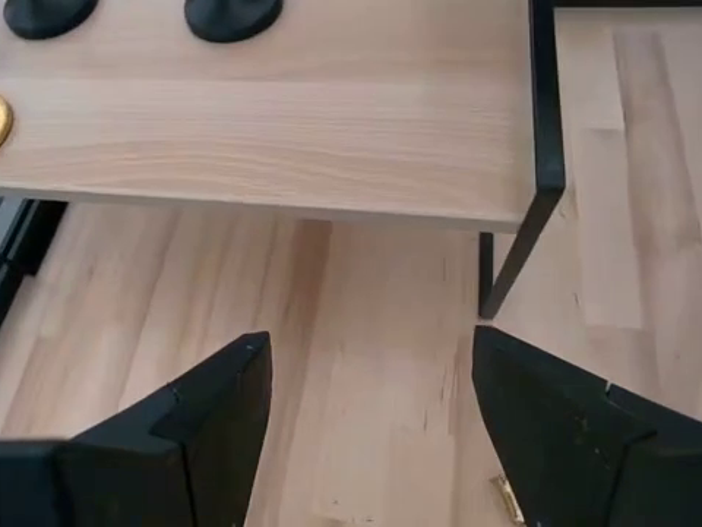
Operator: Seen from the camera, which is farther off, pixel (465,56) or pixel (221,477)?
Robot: pixel (465,56)
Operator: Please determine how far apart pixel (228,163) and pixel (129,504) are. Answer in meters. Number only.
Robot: 0.243
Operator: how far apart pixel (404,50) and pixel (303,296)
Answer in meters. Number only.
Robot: 0.197
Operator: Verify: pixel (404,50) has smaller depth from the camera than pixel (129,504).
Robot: no
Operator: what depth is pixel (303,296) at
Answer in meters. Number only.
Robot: 0.386
